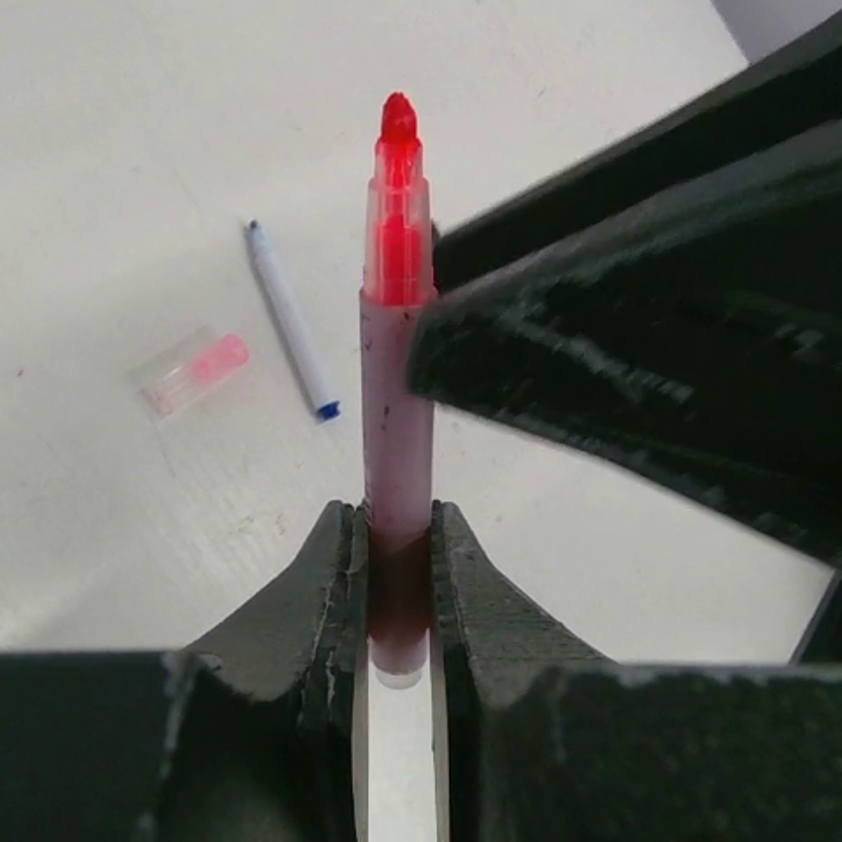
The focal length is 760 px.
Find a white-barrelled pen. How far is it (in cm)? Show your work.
Position in the image: (295, 332)
Opposite edges: (249, 223), (332, 419)
Apparent span = √((332 − 249)² + (419 − 223)²) = 213 px
True span ≈ 8.7 cm
Depth = focal length × true span ÷ apparent span = 760 × 8.7 ÷ 213 = 31.0 cm
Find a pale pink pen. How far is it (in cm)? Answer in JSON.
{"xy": [399, 290], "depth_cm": 10.5}
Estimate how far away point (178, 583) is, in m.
0.26
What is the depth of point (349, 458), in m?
0.31
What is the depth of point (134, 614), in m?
0.24
